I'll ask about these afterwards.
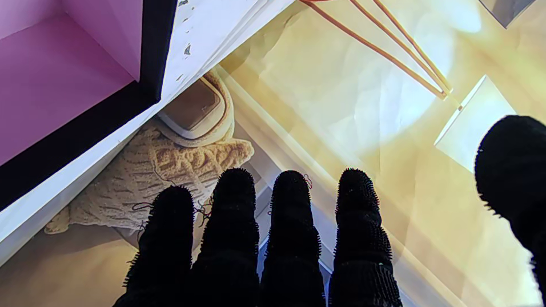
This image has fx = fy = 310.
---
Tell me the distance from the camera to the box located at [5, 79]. 15.7 cm
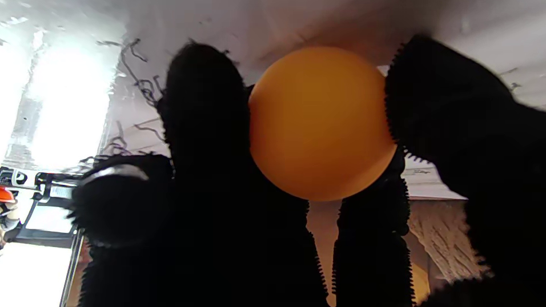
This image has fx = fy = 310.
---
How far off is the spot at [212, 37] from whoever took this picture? 8.3 cm
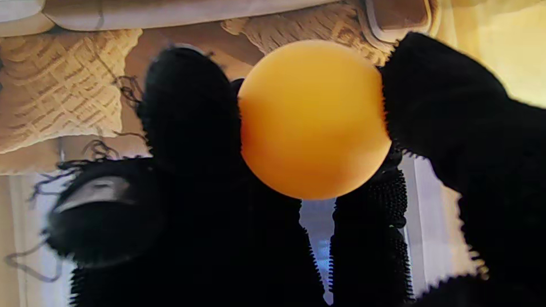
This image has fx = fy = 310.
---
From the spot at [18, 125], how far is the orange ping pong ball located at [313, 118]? 58.7 cm
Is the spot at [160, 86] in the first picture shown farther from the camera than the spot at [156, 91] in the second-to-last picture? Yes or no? Yes
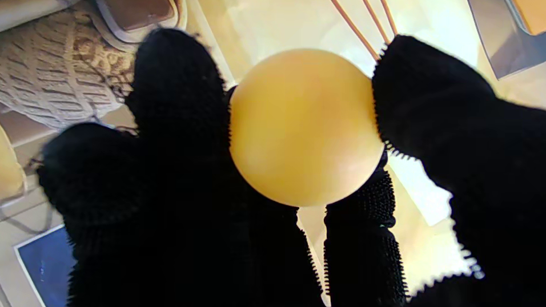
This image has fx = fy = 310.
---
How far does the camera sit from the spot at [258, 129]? 8.9 cm
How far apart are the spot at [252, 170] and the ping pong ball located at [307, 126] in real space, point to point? 2.1 cm
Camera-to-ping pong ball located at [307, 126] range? 8.7 cm
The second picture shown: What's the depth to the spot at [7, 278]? 304.9 cm
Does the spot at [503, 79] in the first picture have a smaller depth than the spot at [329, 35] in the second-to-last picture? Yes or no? No
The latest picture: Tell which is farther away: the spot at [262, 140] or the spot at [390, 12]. The spot at [390, 12]
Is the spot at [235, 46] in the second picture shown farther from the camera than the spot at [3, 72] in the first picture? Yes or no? No
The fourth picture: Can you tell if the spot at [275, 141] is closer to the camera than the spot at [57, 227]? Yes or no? Yes
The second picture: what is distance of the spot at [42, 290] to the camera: 312.9 cm
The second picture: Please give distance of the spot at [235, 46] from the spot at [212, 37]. 0.7 cm
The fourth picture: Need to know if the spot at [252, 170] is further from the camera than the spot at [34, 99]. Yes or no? No
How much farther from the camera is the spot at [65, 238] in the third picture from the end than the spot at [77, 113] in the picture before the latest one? 275.9 cm
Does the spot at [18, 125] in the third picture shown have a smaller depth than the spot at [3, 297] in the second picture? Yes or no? Yes
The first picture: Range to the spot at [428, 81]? 64.3 cm
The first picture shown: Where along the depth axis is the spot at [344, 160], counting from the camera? 57.1 cm
